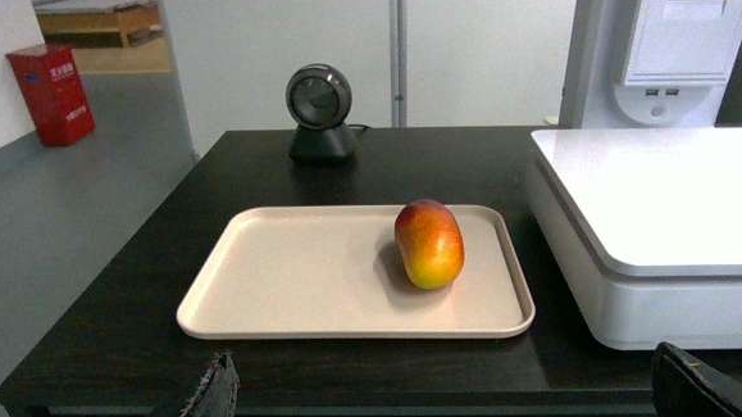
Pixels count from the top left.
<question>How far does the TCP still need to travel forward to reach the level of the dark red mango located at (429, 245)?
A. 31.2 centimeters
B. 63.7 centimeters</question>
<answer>A.</answer>
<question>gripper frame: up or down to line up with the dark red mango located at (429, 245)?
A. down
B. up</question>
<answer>A.</answer>
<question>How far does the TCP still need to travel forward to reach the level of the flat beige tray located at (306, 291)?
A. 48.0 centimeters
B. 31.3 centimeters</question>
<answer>B.</answer>
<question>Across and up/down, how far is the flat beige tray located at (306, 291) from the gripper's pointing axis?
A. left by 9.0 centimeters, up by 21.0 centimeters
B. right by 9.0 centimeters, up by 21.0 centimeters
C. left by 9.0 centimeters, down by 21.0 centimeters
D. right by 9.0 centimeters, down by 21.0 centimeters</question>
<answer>C.</answer>
